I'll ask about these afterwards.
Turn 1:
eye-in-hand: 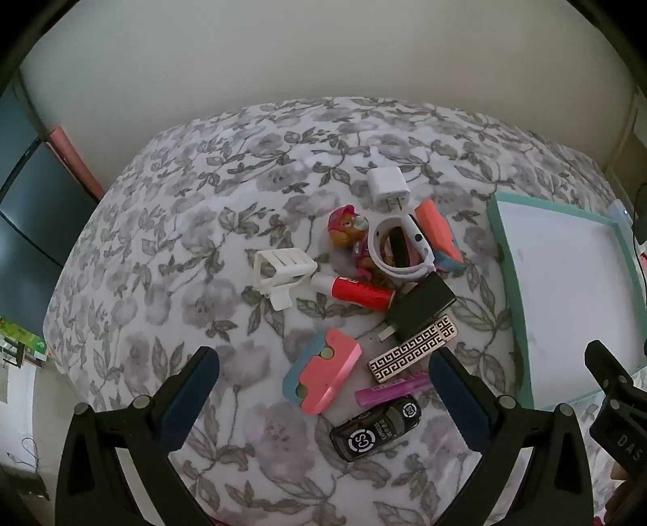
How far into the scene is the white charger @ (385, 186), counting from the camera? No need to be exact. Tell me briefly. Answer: The depth is 25 cm.
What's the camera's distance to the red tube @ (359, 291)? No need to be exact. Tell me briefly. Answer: Close to 20 cm.
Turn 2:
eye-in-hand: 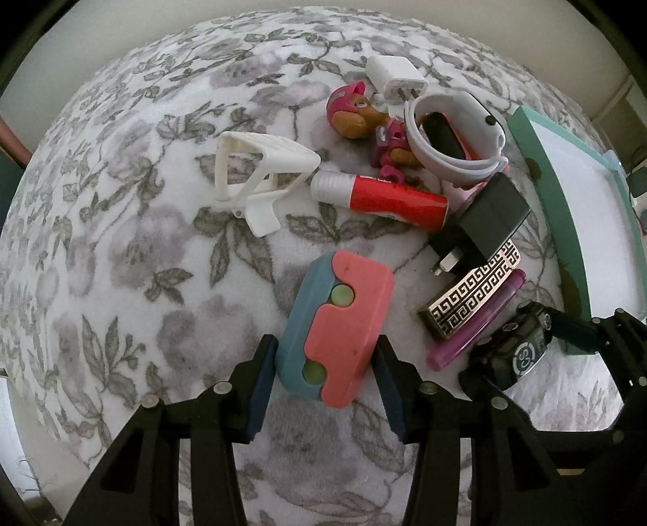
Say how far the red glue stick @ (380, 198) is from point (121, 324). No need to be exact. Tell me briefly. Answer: About 18 cm apart.
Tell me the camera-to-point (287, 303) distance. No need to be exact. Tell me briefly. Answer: Roughly 13 cm from the viewpoint.
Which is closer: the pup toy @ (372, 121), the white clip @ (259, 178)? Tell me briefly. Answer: the white clip
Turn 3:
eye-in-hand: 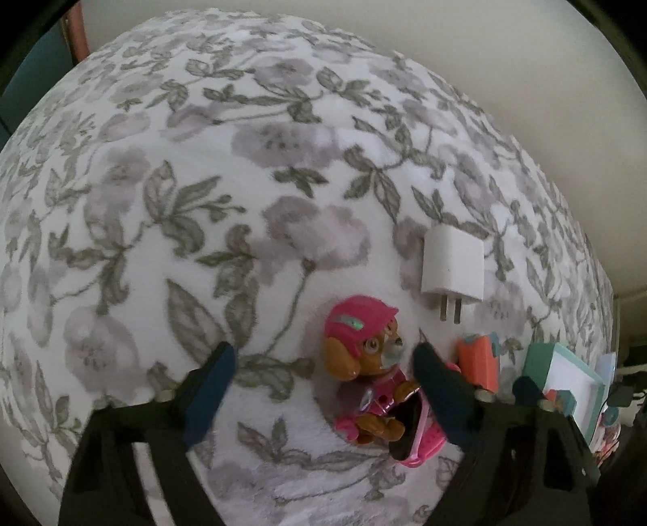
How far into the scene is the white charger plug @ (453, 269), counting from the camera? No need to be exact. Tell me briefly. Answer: Roughly 13 cm from the viewpoint.
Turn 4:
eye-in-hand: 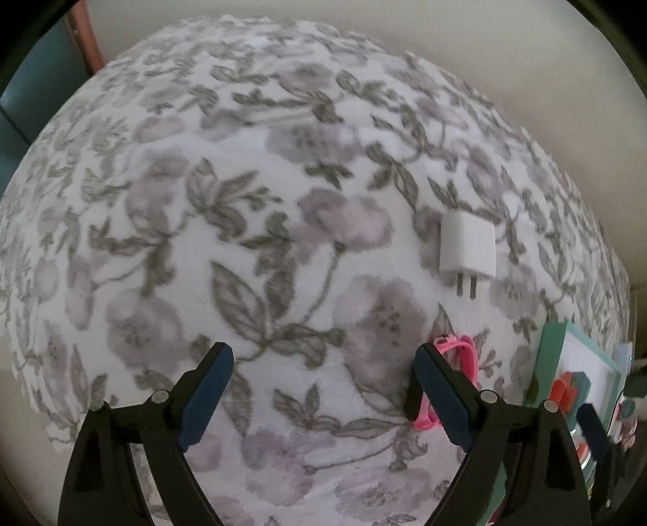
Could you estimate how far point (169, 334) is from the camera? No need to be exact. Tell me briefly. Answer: Roughly 14 cm from the viewpoint.
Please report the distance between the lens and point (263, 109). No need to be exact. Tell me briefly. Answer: About 18 cm.
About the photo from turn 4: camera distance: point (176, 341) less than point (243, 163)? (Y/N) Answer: Y.
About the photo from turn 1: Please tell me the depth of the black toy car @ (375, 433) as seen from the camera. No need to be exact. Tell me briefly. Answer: It's about 15 cm away.
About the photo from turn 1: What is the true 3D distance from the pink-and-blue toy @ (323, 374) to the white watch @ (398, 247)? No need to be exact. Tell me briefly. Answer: Around 12 cm, point to point.
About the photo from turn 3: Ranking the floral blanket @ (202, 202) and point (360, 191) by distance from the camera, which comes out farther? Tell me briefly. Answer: point (360, 191)
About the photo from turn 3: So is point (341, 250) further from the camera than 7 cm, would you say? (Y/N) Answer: Y.
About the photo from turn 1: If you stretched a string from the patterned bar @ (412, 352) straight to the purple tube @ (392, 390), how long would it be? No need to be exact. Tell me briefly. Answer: Around 4 cm.
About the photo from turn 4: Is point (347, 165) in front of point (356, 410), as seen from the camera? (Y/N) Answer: N.
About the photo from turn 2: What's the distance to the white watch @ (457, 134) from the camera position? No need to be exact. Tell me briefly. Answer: I'd estimate 11 cm.
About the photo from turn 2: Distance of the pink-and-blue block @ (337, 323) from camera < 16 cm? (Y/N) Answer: Y.
